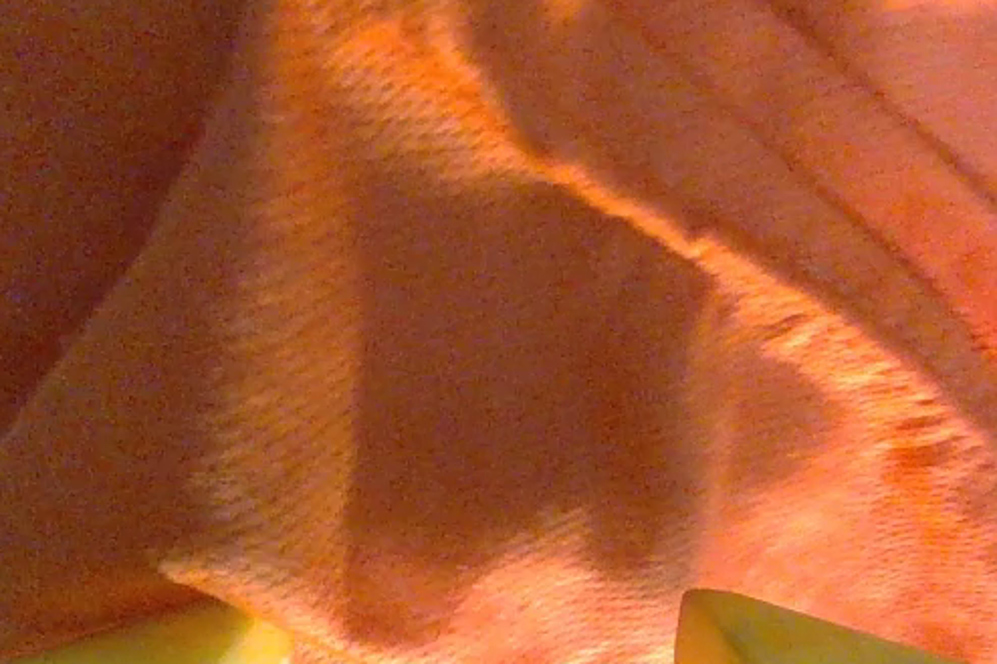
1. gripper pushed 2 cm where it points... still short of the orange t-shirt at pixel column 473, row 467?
No
